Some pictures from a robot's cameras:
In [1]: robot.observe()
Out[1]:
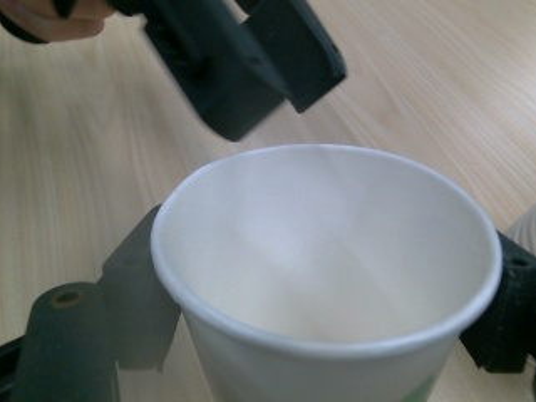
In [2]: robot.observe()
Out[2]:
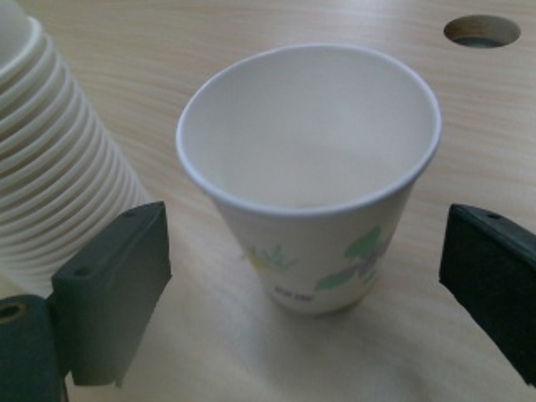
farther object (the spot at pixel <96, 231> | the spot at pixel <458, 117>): The spot at pixel <458, 117>
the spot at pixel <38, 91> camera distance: 11.6 centimeters
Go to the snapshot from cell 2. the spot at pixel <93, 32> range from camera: 36.9 centimeters
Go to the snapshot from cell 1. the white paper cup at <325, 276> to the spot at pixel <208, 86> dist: 5.8 centimeters
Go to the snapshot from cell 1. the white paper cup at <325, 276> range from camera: 9.5 centimeters
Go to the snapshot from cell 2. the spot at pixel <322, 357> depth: 13.6 centimeters
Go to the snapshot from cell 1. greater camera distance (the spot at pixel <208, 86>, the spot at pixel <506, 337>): The spot at pixel <208, 86>
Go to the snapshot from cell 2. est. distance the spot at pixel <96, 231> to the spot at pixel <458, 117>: 19.8 centimeters
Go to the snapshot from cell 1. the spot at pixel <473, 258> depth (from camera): 7.2 centimeters
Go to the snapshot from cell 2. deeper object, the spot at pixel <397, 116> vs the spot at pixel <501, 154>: The spot at pixel <501, 154>
